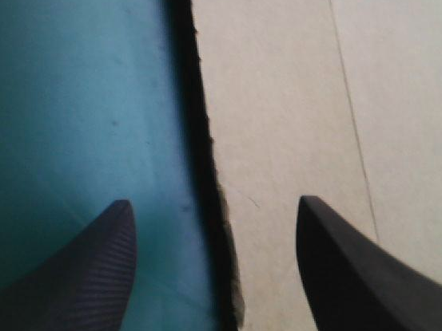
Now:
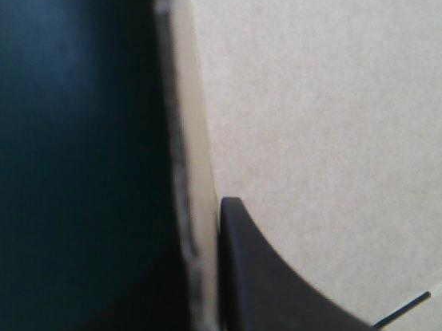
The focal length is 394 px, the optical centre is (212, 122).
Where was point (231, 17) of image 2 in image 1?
[381, 8]
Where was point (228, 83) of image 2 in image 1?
[373, 52]
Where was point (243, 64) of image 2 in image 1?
[384, 43]
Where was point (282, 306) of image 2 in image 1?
on the gripper
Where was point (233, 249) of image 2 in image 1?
on the gripper
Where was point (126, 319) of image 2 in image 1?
on the gripper
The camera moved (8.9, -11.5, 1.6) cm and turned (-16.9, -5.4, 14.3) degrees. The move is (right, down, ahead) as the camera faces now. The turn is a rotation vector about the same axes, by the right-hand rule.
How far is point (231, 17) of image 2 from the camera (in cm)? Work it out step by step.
Same point in image 1: (381, 8)
Lens distortion: small
Without the rotation = (381, 8) rotated by (16.9, 5.4, -14.3) degrees = (402, -198)
Parallax in y = -198 − 17 = -215 px
Pixels from centre = -198 − 122 = -320 px
Depth = (focal length × move down − pixels from centre × move ahead) / parallax = (394 × (-11.5) − (-320) × 1.6) / (-215) = (-4531 − (-512)) / (-215) = -4019 / (-215) = 18.7 cm
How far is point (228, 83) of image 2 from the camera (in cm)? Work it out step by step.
Same point in image 1: (373, 52)
Lens distortion: small
Without the rotation = (373, 52) rotated by (16.9, 5.4, -14.3) degrees = (399, -136)
Parallax in y = -136 − 83 = -219 px
Pixels from centre = -136 − 122 = -258 px
Depth = (focal length × move down − pixels from centre × move ahead) / parallax = (394 × (-11.5) − (-258) × 1.6) / (-219) = (-4531 − (-412.8)) / (-219) = -4118.2 / (-219) = 18.8 cm
